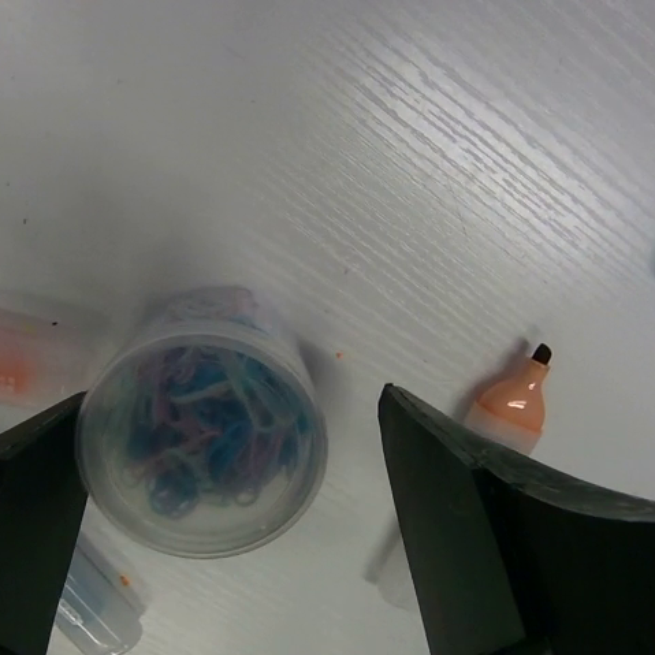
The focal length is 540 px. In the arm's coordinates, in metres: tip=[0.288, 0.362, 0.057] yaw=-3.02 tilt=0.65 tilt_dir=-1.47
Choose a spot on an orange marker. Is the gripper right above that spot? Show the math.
Orange marker: at (506, 413)
Where the gripper would land: (239, 402)
Gap right in the image ≈ 0.085 m
Gap up in the image ≈ -0.012 m
Image right, in the arm's axes = (cos(yaw), sin(yaw)) = (cos(-3.02), sin(-3.02)) = (-0.993, -0.121)
Image up, in the arm's axes = (-sin(yaw), cos(yaw)) = (0.121, -0.993)
Move = gap right × image right + gap up × image up = 0.085 × (-0.993, -0.121) + (-0.012) × (0.121, -0.993) = (-0.086, 0.002) m
New position = tip + move = (0.288, 0.362) + (-0.086, 0.002) = (0.202, 0.364) m
Length of the move = √((-0.086)² + 0.002²) = 0.086 m
Lined up (within 0.02 m)? 0.086 ≥ 0.02, so no
